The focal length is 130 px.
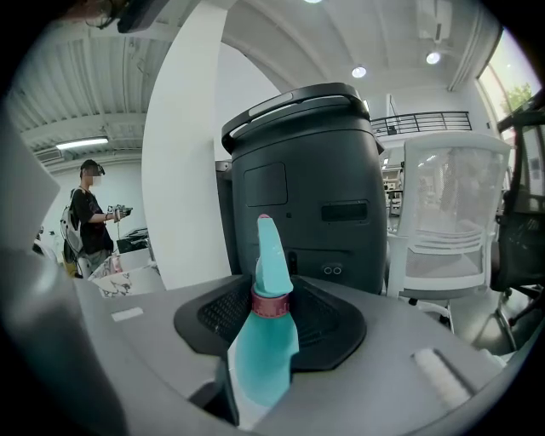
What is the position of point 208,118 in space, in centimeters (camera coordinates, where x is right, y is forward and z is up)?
(-24.3, 38.2, 35.5)

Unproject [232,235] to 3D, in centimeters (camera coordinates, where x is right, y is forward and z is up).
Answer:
(-17.4, 52.0, -8.9)

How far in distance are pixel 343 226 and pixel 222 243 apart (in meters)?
0.40

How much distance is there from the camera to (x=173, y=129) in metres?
0.30

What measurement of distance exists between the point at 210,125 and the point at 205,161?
0.481 feet

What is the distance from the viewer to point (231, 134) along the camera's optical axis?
0.43 meters

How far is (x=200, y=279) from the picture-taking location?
1.244ft

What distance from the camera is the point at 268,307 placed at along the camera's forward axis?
8.2 centimetres

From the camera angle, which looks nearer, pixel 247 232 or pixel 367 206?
pixel 367 206

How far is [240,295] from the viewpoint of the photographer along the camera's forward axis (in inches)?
3.12

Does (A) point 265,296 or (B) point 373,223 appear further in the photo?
(B) point 373,223

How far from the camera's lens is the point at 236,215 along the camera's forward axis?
476 millimetres

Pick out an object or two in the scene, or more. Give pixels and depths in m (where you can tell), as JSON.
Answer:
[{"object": "tall dark grey bin", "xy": [306, 187], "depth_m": 0.327}, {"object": "bottle", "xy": [262, 358]}, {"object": "white chair", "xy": [442, 229]}, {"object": "person", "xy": [86, 222]}]

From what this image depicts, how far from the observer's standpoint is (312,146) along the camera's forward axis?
12.09 inches

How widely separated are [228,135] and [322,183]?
0.34 meters

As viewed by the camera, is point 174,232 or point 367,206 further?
point 174,232

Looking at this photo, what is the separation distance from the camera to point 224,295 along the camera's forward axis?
63 mm

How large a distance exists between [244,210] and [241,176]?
4.71 inches
